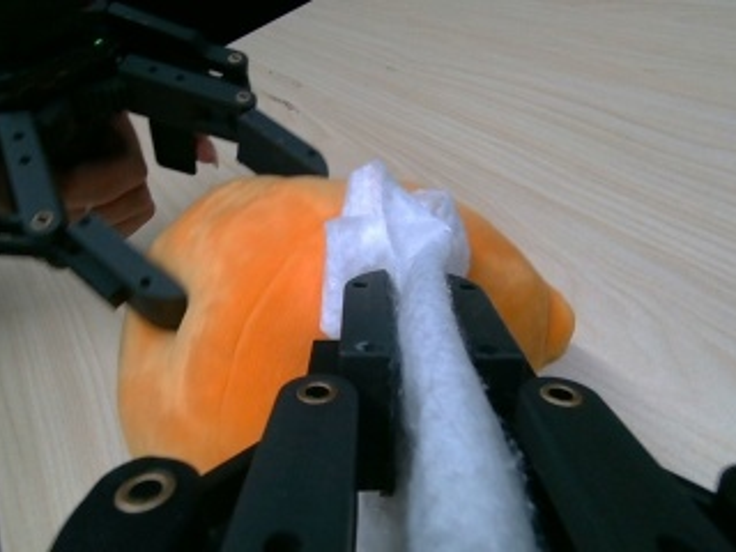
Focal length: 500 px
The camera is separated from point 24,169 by 148 mm.
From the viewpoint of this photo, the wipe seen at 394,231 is 115 mm away.
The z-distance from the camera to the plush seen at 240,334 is 103 mm.
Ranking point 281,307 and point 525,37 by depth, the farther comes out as point 525,37.
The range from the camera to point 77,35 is 179 mm.
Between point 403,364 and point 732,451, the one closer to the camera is point 403,364.
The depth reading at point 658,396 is 178 mm.
